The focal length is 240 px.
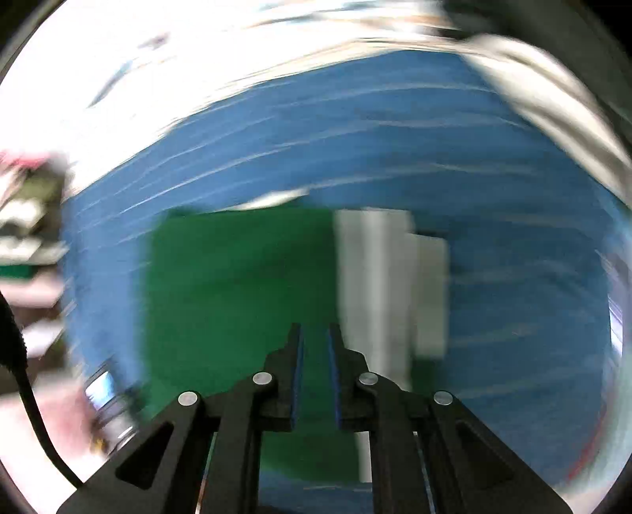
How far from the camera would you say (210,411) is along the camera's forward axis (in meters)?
0.07

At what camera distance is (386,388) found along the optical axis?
0.241 ft

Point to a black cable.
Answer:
(27, 395)

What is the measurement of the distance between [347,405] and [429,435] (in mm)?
31

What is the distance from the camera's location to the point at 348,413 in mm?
69

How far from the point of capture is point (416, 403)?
2.71 inches

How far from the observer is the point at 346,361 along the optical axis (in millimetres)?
94

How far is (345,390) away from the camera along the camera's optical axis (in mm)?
79

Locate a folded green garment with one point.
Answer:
[236, 277]

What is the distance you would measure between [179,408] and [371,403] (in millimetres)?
65

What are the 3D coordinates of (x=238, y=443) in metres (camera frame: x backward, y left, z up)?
(-0.050, 0.020, -0.045)

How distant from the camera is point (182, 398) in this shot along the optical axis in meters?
0.07

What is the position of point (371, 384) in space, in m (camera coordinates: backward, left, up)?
(-0.076, -0.020, -0.040)

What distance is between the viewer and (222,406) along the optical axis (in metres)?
0.07
